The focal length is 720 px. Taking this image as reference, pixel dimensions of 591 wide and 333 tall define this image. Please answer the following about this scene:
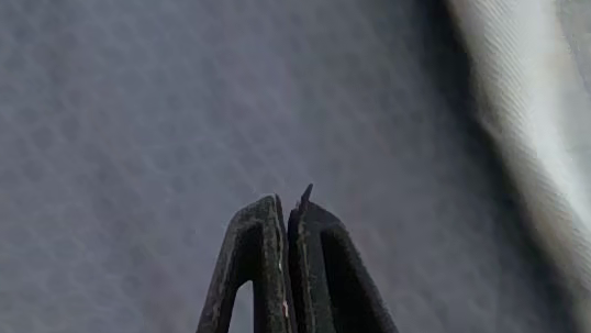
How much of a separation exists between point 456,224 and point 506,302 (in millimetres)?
31

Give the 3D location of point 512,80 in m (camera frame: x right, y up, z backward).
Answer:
(0.059, 0.023, -0.208)

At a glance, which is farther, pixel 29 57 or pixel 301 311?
pixel 29 57

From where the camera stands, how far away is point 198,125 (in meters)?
0.208

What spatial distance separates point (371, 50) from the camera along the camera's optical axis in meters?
0.235

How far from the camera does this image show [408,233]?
0.747ft

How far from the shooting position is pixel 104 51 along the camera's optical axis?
204 mm

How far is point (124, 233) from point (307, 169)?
58 mm

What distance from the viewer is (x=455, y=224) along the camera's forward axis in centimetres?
23.4

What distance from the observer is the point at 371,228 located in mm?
223

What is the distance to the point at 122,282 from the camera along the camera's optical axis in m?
0.194

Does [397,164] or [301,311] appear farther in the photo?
[397,164]

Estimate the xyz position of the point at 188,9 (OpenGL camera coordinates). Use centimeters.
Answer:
(-3.2, 4.6, -21.4)

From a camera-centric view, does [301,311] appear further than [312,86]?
No

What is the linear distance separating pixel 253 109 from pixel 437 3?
0.237ft

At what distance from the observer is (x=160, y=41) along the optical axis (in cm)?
21.0

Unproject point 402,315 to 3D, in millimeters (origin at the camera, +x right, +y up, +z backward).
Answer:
(33, -47, -222)

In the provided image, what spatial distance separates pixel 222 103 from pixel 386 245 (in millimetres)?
66

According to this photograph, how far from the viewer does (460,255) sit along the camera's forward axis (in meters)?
0.233

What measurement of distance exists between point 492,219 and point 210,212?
0.311 feet

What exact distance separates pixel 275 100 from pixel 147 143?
0.041m
